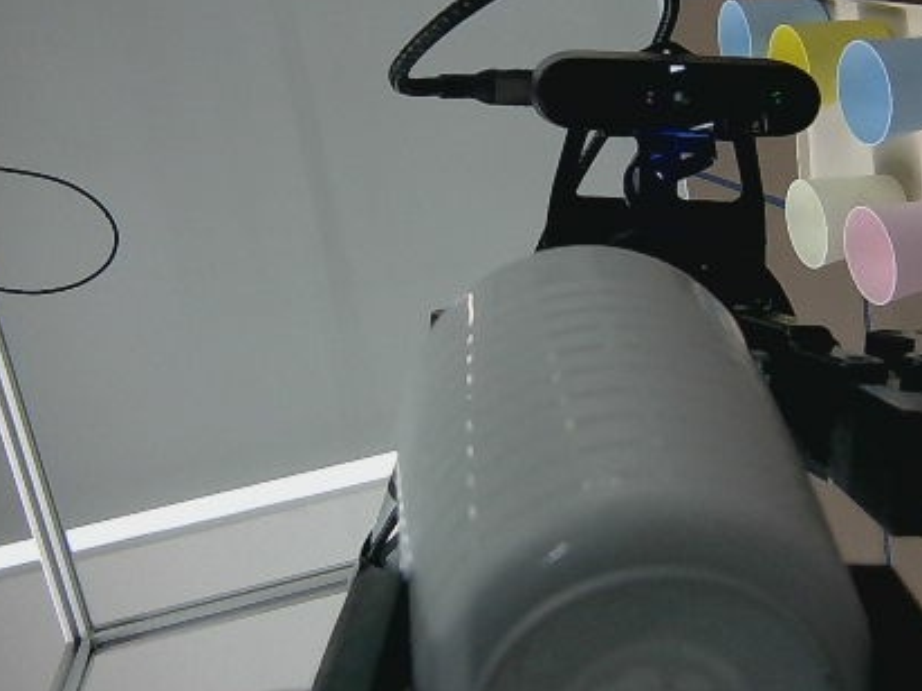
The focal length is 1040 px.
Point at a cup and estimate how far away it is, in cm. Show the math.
Location: (898, 86)
Edges: (910, 39), (913, 131)
Apparent size = sqrt((913 - 910)**2 + (131 - 39)**2) = 92 px
Physical size ~ 6.4 cm
Distance = focal length * physical size / apparent size = 1040 * 6.4 / 92 = 72.3 cm
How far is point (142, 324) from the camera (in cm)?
195.2
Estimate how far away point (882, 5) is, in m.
0.843
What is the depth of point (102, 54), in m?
1.837
